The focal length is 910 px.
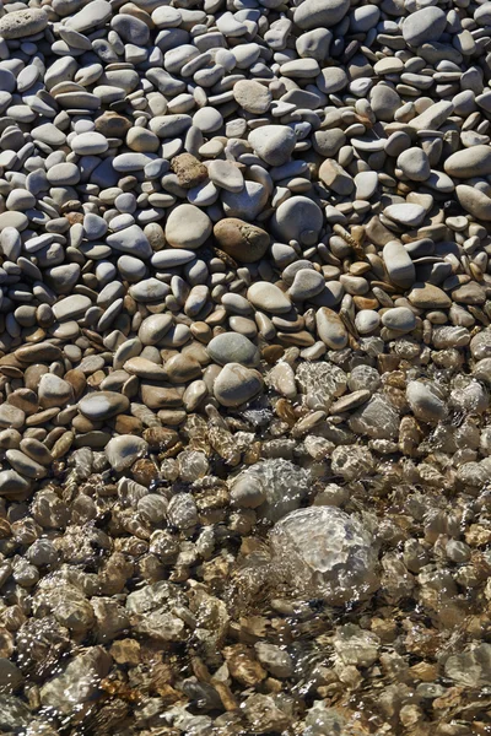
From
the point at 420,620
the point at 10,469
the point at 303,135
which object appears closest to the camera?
the point at 420,620

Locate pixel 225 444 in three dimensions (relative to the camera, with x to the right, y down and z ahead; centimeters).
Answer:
(-7, 27, 324)

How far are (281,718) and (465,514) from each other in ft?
3.15

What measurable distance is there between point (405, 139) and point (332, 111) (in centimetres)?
35

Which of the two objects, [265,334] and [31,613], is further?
[265,334]

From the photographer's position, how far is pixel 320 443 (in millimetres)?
3242

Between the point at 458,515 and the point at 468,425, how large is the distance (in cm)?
43

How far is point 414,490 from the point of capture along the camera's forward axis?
3.09 m

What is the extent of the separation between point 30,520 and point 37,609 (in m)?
0.37

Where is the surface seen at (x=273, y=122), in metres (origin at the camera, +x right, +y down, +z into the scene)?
(0.12, -1.06, 3.92)

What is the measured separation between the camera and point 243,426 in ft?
10.8

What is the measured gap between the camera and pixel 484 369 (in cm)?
347

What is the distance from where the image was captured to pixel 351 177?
12.8 ft

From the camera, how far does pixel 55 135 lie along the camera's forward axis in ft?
12.5

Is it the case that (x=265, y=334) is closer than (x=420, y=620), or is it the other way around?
(x=420, y=620)

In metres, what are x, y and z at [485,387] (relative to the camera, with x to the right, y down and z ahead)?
(0.91, 0.07, 3.43)

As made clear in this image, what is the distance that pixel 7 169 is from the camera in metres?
3.76

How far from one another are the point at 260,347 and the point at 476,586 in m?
1.25

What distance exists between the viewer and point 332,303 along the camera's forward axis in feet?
11.9

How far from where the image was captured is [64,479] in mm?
3201

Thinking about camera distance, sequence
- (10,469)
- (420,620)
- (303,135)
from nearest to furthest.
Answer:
1. (420,620)
2. (10,469)
3. (303,135)

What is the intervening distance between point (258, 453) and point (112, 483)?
0.52 meters
